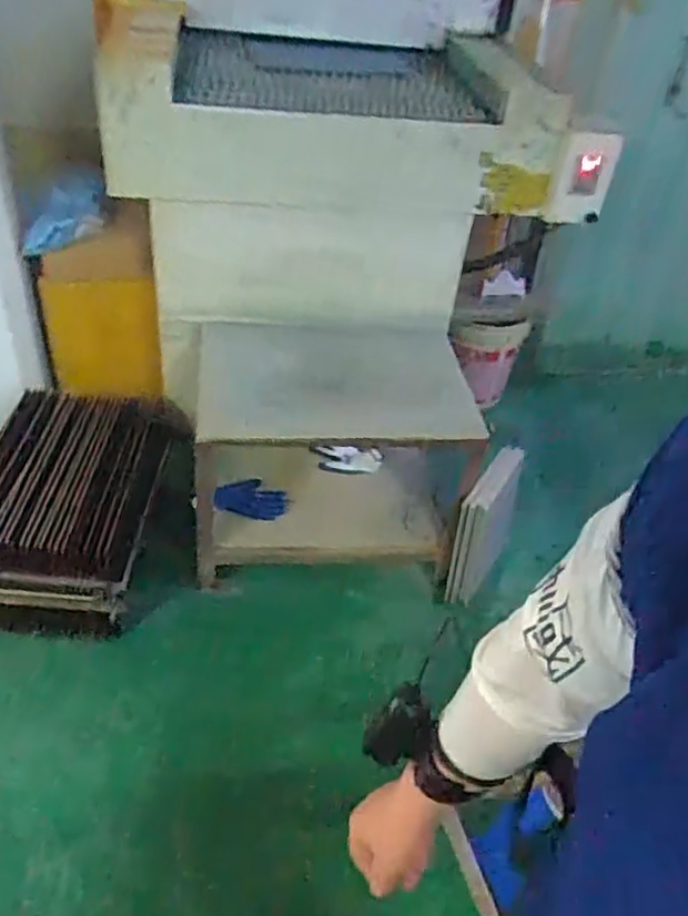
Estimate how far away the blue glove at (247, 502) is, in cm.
179.0
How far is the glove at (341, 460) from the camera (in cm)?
184.3
